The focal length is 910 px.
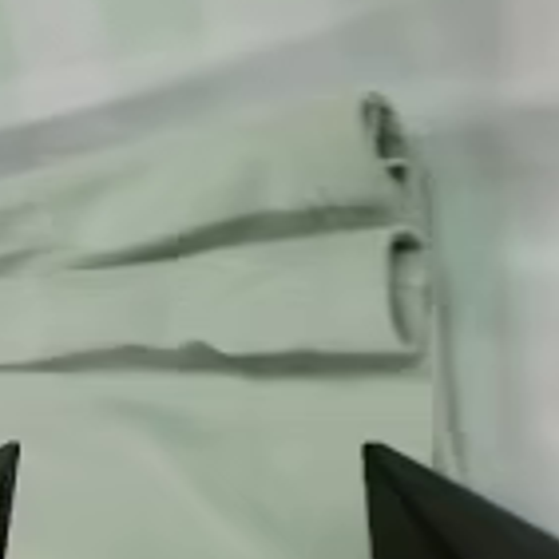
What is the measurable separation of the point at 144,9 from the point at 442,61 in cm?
9.0

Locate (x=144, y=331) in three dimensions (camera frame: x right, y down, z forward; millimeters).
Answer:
(-43, 17, 288)

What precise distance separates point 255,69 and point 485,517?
0.132m

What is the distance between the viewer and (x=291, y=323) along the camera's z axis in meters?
0.251

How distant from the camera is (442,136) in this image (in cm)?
21.5

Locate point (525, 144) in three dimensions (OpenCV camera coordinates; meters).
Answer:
(0.053, -0.029, 0.205)

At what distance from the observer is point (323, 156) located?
9.06 inches

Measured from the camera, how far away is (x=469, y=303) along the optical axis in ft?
0.734

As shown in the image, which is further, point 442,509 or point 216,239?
point 216,239

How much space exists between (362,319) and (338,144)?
0.045 metres

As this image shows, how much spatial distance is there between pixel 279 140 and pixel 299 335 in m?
0.053

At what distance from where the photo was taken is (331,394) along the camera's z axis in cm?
25.6

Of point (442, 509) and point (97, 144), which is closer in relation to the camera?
point (442, 509)

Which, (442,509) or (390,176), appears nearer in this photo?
(442,509)

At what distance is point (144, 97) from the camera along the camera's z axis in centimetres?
26.4

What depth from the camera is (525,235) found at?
211 millimetres

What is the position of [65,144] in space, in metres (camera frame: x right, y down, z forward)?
(-0.070, -0.044, 0.291)

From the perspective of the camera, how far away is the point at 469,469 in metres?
0.238

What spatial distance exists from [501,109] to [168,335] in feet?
0.413

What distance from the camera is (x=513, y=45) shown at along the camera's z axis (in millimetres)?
200

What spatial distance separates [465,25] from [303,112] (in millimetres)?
46
